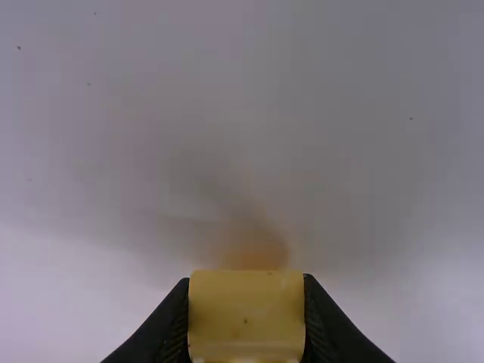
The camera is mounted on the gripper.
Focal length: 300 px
### Please find the distance between the pale yellow block seen at <246, 314> and the gripper's fingertips. Reply in plain English.
The pale yellow block seen at <246, 314> is 1.6 centimetres away.

